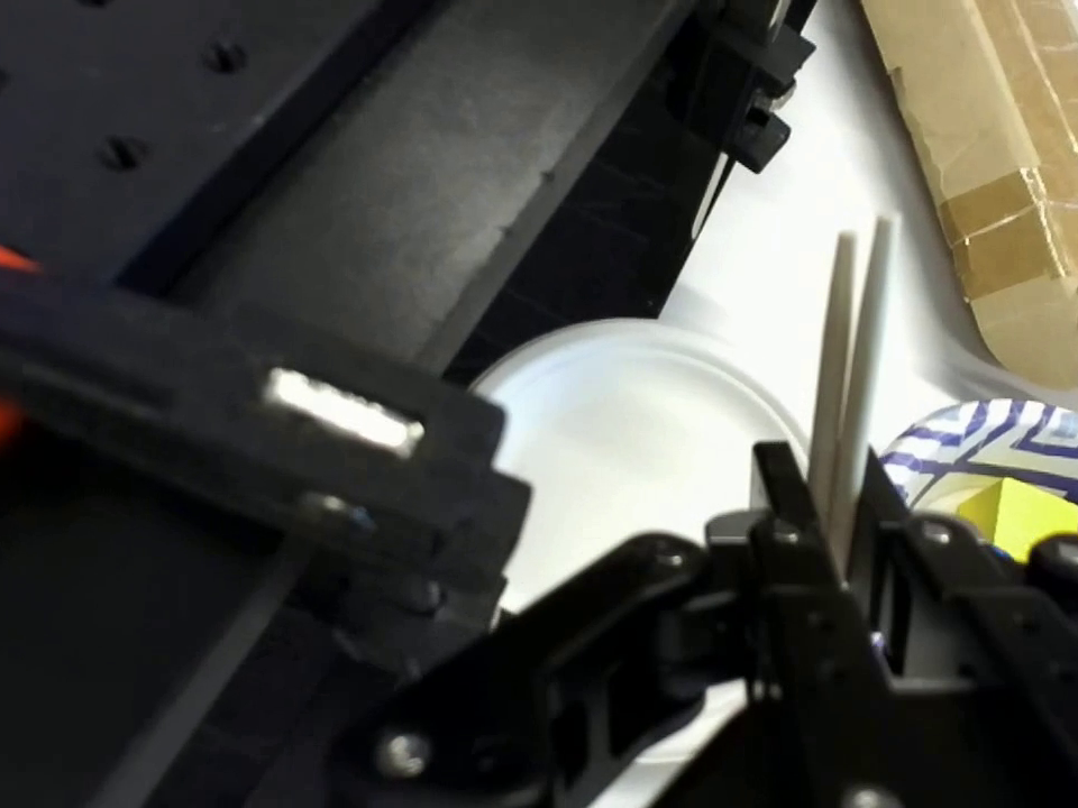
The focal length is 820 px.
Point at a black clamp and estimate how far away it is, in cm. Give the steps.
Location: (385, 427)
Opposite edges: (16, 273), (501, 574)
Size in the image = √((501 - 16)² + (574 - 273)²) = 571 px
True size ≈ 6.4 cm
Distance = focal length · true size / size in the image = 820 · 6.4 / 571 = 9.2 cm
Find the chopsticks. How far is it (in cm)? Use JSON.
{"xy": [861, 336], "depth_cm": 14.9}
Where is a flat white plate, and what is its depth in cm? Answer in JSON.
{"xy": [622, 437], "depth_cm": 30.0}
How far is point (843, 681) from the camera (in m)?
0.088
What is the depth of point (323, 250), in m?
0.148
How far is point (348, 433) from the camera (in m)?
0.088
